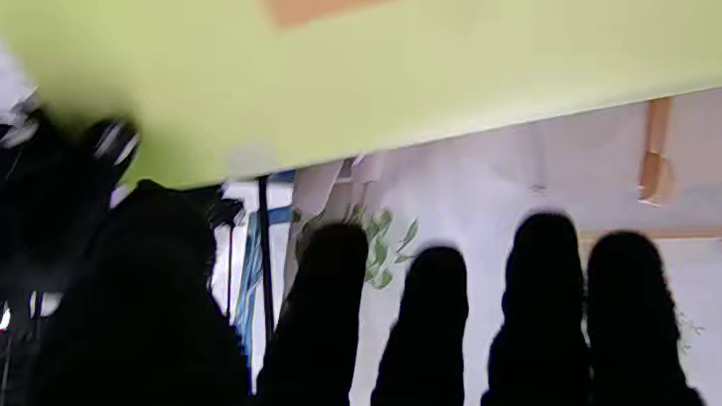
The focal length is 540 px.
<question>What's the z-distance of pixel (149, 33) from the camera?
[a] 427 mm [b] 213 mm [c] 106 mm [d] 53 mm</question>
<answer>[b] 213 mm</answer>
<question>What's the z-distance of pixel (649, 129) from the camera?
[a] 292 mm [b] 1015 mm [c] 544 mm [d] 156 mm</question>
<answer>[c] 544 mm</answer>
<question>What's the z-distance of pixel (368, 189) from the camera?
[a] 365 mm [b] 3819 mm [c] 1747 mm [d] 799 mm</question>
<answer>[d] 799 mm</answer>
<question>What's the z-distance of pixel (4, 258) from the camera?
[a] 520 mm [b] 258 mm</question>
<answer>[b] 258 mm</answer>
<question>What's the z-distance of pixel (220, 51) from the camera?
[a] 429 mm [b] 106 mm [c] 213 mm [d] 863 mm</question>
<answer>[c] 213 mm</answer>
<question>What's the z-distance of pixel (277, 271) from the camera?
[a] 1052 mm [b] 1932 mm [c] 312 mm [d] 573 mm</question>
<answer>[a] 1052 mm</answer>
